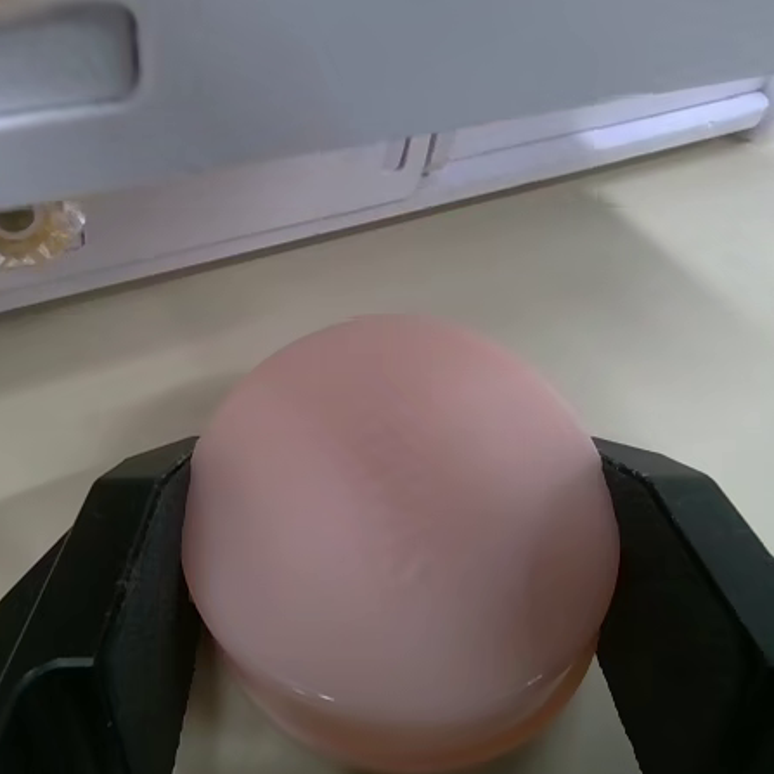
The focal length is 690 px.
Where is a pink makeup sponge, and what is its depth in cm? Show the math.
Position in the image: (402, 548)
Edge pixels: (291, 344), (519, 743)
Apparent size = sqrt((519 - 291)^2 + (743 - 344)^2) = 460 px
Real size ≈ 5.8 cm
Depth = focal length * real size / apparent size = 690 * 5.8 / 460 = 8.7 cm
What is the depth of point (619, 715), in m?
0.080
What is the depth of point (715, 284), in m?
0.147
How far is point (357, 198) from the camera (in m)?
0.136
